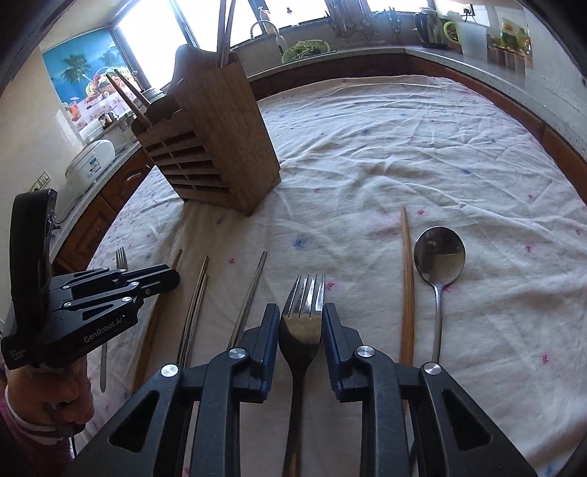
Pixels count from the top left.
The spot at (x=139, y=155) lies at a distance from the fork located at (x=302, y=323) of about 132.7 cm.
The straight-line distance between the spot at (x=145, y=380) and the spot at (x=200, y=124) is 20.8 cm.
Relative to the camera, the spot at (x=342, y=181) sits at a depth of 19.8 cm.
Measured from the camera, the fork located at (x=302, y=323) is 11.2 cm away.
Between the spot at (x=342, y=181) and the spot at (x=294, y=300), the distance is 12.4 cm.
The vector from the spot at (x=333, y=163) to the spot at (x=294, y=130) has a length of 13.5 cm.
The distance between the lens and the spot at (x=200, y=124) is 13.8 cm.
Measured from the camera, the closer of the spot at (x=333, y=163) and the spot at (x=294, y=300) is the spot at (x=294, y=300).
